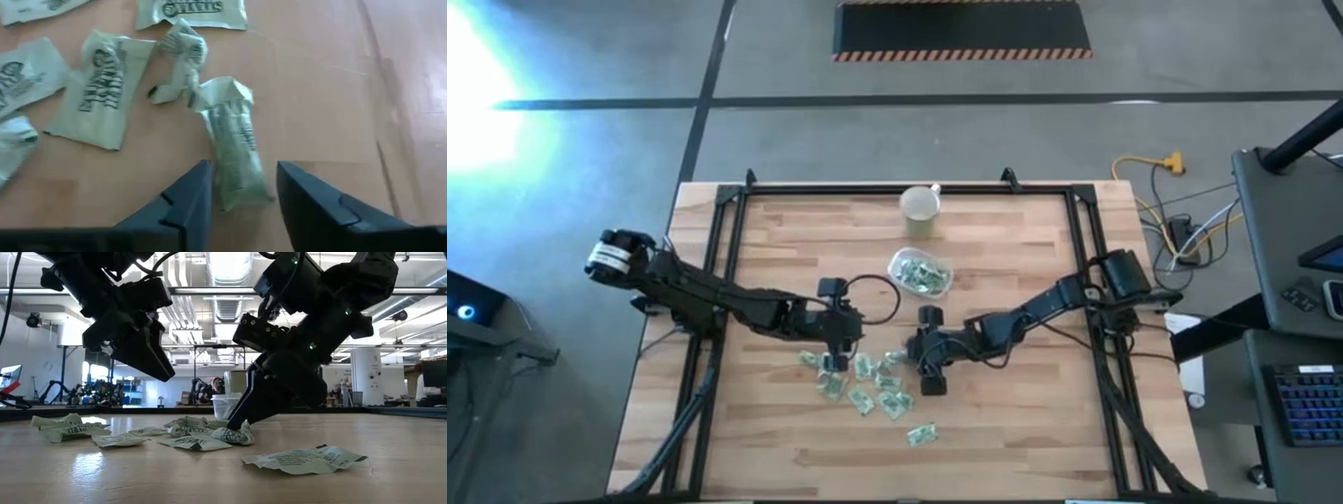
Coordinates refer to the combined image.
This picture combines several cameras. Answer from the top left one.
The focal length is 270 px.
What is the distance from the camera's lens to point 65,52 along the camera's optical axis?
4.94 inches

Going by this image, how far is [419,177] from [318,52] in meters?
0.079

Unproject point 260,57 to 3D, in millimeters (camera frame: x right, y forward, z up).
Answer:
(19, 140, 36)

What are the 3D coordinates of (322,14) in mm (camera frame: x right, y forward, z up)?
(60, 160, 67)

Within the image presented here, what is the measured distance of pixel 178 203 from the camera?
6.8 cm

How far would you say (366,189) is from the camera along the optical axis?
11.7 centimetres

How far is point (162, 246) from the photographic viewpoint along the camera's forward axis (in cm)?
4.3

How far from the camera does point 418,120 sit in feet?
0.447

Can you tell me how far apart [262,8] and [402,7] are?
0.097 m

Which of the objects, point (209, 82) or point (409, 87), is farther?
point (409, 87)

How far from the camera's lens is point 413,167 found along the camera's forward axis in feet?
0.408

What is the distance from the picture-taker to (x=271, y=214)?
0.351 feet

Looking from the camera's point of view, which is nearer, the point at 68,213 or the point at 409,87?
the point at 68,213

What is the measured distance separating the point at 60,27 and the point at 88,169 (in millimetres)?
76

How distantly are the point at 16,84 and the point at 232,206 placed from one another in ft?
0.347

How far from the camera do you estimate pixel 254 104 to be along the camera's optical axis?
12.7 centimetres

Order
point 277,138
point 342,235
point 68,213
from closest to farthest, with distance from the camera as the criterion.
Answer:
1. point 342,235
2. point 68,213
3. point 277,138

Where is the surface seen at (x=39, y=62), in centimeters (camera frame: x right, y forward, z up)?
(-8.4, 12.1, 2.9)

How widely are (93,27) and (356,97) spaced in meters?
0.138

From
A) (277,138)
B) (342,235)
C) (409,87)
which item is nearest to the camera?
(342,235)

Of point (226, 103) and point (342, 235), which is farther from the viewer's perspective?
point (226, 103)

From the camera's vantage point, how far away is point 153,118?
4.62 inches

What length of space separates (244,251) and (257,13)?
125 millimetres
